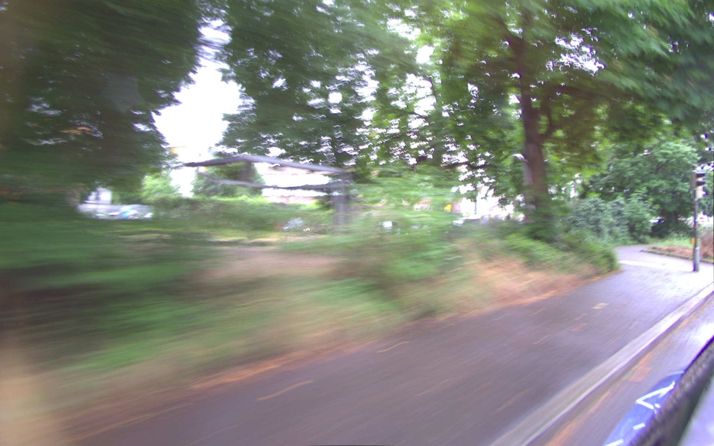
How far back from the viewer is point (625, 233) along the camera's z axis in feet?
68.1

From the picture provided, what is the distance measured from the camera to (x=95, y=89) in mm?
3183

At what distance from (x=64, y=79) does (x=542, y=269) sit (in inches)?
355

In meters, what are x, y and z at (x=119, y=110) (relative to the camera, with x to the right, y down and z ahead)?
(-2.31, -1.03, 3.67)

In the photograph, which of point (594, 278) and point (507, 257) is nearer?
point (507, 257)

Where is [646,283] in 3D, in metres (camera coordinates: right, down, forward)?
(7.06, 1.48, 8.86)

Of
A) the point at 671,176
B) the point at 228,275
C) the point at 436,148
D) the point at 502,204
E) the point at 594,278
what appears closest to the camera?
the point at 228,275

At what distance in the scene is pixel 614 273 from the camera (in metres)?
10.2

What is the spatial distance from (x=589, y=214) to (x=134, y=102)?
70.0 ft

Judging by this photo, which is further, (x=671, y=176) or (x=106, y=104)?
(x=671, y=176)

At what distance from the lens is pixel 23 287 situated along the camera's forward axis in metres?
2.96

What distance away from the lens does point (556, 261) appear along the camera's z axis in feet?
30.7

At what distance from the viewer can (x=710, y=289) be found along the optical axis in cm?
817

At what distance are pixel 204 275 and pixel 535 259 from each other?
7218 mm

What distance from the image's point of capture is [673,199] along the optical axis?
2217 centimetres

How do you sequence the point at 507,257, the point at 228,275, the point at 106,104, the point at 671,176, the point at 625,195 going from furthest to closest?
the point at 625,195
the point at 671,176
the point at 507,257
the point at 228,275
the point at 106,104

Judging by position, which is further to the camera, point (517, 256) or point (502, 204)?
point (502, 204)

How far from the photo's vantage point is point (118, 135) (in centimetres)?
343

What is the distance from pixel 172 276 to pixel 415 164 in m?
22.6

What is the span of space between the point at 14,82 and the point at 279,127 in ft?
8.20

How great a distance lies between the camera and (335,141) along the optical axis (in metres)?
15.7

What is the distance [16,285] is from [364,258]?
14.8 ft

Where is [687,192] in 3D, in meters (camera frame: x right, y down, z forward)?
(20.48, -1.55, 22.59)
